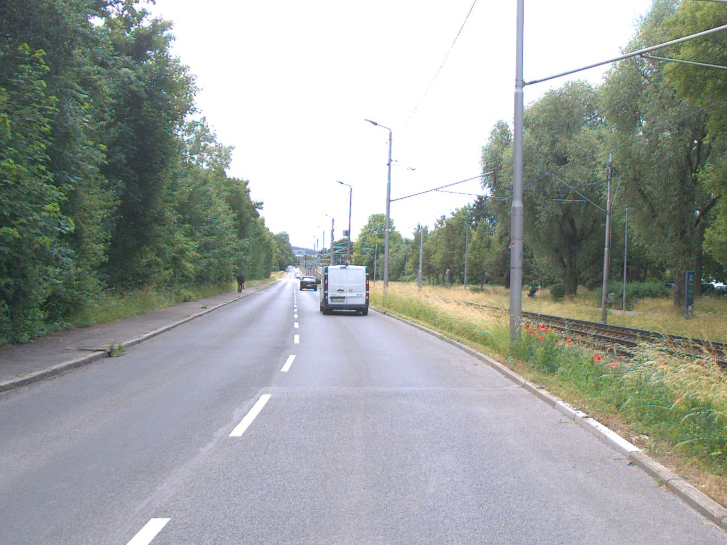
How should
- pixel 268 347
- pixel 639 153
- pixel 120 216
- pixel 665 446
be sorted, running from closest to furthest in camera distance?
pixel 665 446 < pixel 268 347 < pixel 120 216 < pixel 639 153

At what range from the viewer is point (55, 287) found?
19272 millimetres

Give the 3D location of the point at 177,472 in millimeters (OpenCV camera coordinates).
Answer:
(-1475, 1520, 7000)

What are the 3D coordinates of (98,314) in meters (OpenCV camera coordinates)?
(-7.41, 1.14, 24.82)

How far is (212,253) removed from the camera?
53484 millimetres

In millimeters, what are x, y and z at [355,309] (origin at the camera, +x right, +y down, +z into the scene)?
(-295, 1372, 34161)

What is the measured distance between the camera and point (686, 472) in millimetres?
6495

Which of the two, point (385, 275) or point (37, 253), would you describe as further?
point (385, 275)

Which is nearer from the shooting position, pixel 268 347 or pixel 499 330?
pixel 499 330

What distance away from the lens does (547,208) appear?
6698 cm

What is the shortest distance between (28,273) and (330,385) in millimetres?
7745

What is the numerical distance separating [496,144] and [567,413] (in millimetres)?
67262

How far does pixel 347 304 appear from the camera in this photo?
34094 mm

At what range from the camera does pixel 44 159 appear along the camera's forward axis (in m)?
20.2

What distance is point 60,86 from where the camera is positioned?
20118 millimetres

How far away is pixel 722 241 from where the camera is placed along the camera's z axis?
3901 centimetres

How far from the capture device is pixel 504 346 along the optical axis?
17.1m

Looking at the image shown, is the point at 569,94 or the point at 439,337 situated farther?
the point at 569,94

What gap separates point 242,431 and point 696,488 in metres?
4.57

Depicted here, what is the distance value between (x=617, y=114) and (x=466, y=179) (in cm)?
1465

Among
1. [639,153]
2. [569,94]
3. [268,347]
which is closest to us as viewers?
[268,347]

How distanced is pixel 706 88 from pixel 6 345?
3089cm

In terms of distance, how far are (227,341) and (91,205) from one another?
564 cm
